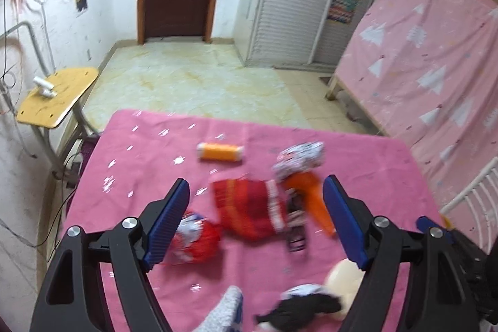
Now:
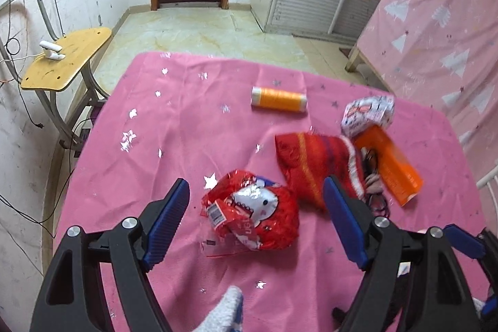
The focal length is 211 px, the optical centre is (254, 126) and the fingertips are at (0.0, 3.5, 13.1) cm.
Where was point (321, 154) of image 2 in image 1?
[244, 196]
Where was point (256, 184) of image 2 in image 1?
[189, 218]
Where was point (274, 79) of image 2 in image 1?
[221, 132]
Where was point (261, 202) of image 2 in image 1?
[189, 230]
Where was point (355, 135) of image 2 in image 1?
[283, 178]
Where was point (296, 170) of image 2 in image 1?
[223, 208]
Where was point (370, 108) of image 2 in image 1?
[292, 156]
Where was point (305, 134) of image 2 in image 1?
[236, 180]
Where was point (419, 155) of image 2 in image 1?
[361, 188]
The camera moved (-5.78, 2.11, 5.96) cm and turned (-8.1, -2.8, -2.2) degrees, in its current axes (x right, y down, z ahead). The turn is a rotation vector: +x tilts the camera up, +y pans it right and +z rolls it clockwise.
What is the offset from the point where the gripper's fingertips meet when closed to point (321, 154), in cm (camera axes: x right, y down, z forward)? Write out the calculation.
Same point in image 1: (244, 196)
Lens distortion: small
With the camera's turn undone = (244, 196) rotated by (8.1, 2.8, 2.2) degrees = (252, 164)
Shift in x = 252 − 321 = -69 px
Pixels from centre = 252 − 254 = -2 px
Depth = (focal length × move right − pixels from centre × move ahead) / shift = (211 × (-5.78) − (-2) × 5.96) / (-69) = (-1219.58 − (-11.92)) / (-69) = -1207.66 / (-69) = 17.5 cm
Right of the camera ≈ 5.8 cm
Down from the camera ≈ 2.4 cm
From the fingertips = (right, down, depth) − fingertips = (5.8, 2.4, 17.5) − (0.0, 3.5, 13.1) = (5.8, -1.1, 4.4) cm
If I closed now, would that point be between the fingertips? no
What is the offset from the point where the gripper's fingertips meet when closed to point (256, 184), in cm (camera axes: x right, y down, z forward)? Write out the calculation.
Same point in image 1: (189, 218)
Lens distortion: too large to triangulate
Depth by eye ≈ 13.6 cm
Right of the camera = (x − centre x) × depth / focal length = (256 − 254) × 13.6 / 211 = 0.1 cm
Down from the camera = (y − centre y) × depth / focal length = (184 − 126) × 13.6 / 211 = 3.7 cm
From the fingertips = (right, down, depth) − fingertips = (0.1, 3.7, 13.6) − (0.0, 3.5, 13.1) = (0.1, 0.2, 0.5) cm
If I closed now, would that point be between the fingertips? yes
